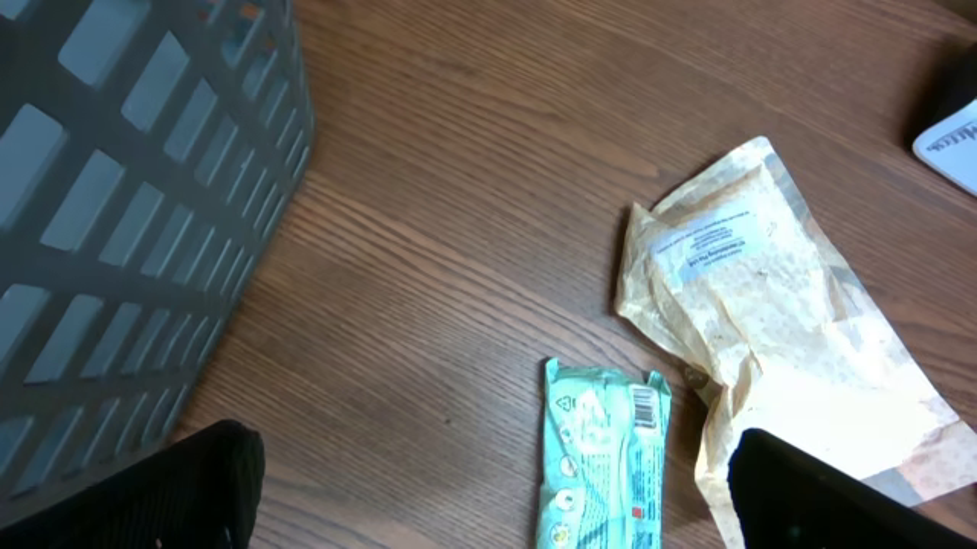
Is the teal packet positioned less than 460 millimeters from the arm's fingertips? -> yes
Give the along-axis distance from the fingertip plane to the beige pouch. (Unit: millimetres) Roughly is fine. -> Roughly 186 millimeters ahead of the tips.
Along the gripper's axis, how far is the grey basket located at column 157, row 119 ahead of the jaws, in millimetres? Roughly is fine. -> 77 millimeters from the fingertips.
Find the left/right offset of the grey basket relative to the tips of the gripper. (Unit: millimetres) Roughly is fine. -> I'd say 96 millimeters to the left.
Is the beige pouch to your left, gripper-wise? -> no
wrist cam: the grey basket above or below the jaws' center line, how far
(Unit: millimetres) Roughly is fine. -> Move 50 millimeters up.
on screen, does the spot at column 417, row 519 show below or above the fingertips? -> In the 2D image, the spot at column 417, row 519 is below the fingertips.
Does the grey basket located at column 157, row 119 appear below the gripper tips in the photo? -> No.
